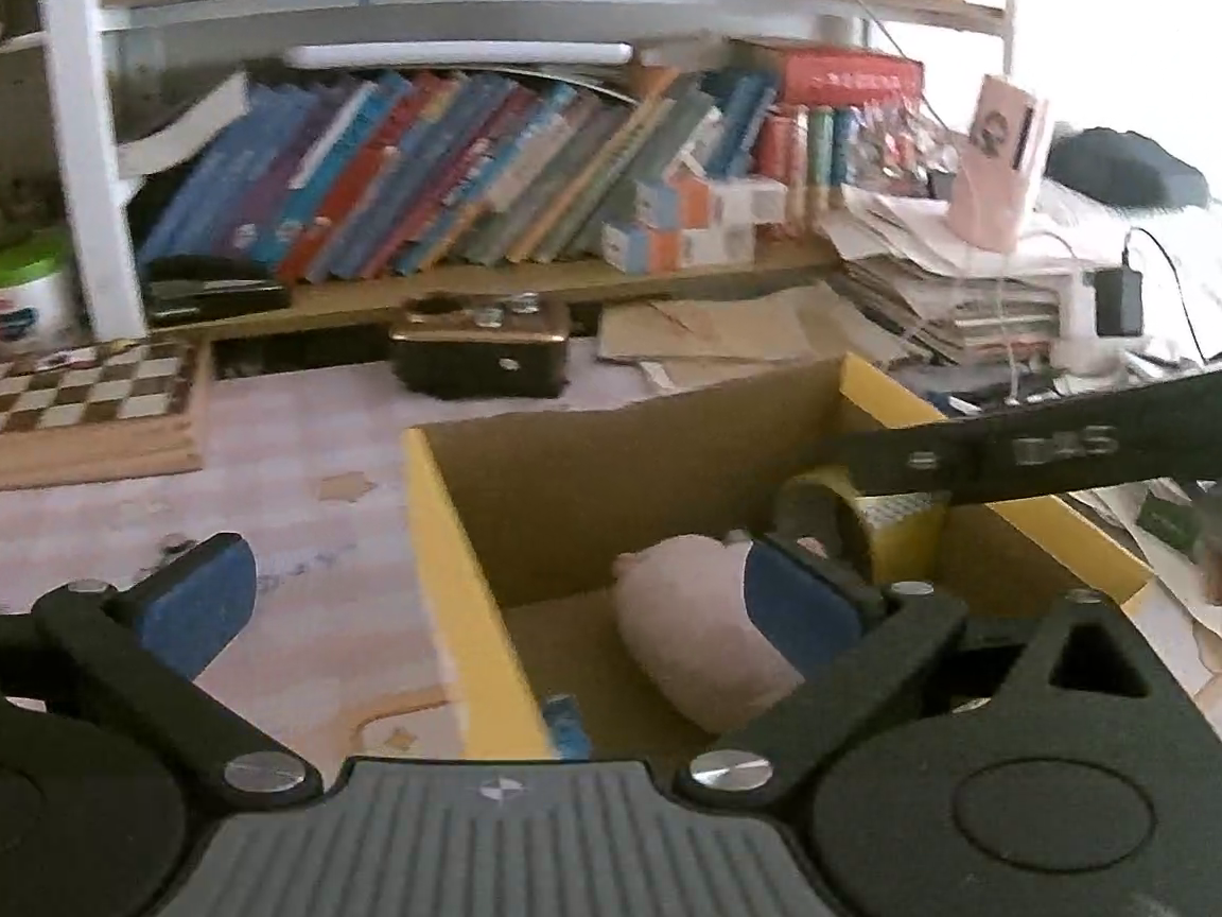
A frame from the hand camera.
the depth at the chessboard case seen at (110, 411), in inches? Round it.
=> 20 inches or so.
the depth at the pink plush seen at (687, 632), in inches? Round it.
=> 12 inches or so.
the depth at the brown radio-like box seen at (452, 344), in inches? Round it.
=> 23 inches or so.
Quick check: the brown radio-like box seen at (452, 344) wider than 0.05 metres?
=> Yep.
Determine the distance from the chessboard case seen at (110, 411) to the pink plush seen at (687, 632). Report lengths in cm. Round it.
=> roughly 40 centimetres
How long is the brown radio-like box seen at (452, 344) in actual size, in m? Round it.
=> I'd put the brown radio-like box seen at (452, 344) at 0.13 metres.
